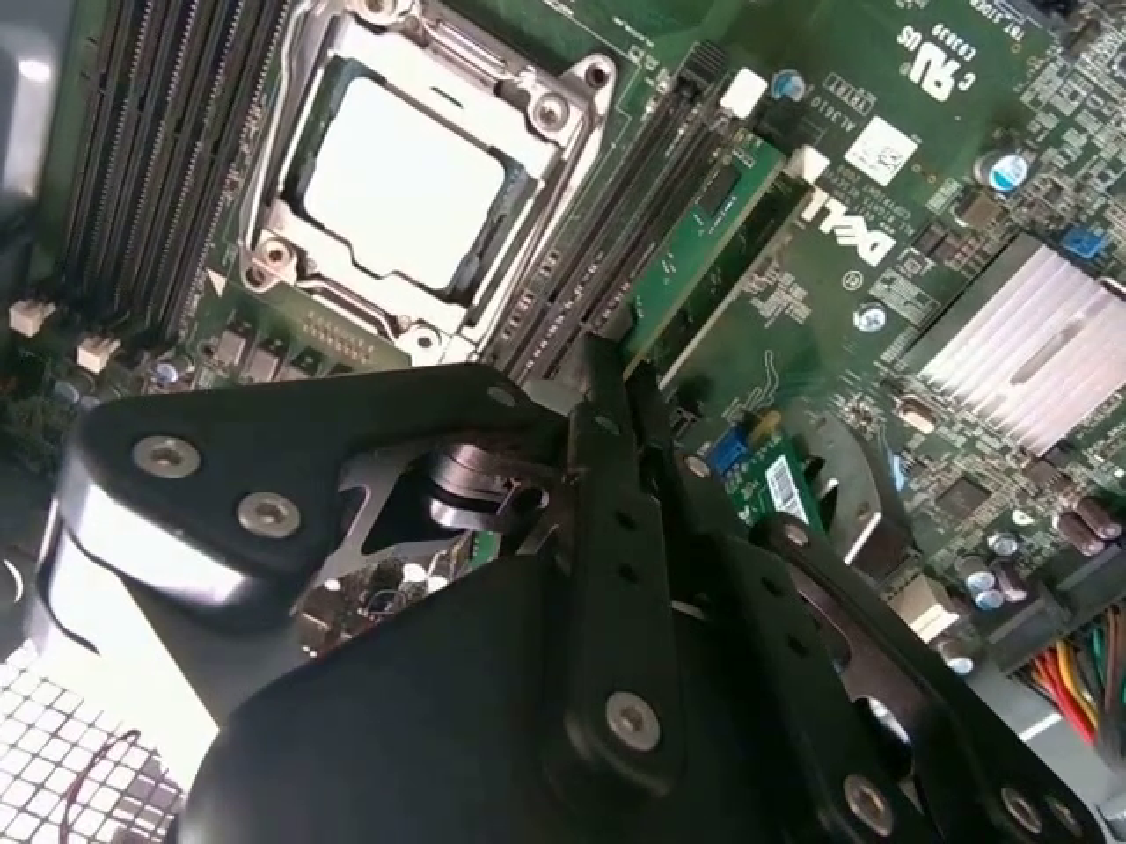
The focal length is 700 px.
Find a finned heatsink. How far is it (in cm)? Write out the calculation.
Location: (1021, 324)
Edges: (969, 290), (1095, 408)
Apparent size = √((1095 − 969)² + (408 − 290)²) = 173 px
Actual size ≈ 4.5 cm
Depth = focal length × actual size ÷ apparent size = 700 × 4.5 ÷ 173 = 18.2 cm
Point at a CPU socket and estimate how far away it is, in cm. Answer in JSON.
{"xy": [412, 178], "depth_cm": 17.4}
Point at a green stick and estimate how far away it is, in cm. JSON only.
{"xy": [706, 247], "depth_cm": 15.5}
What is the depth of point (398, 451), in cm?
9.9
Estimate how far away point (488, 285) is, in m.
0.189
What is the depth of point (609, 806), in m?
0.061
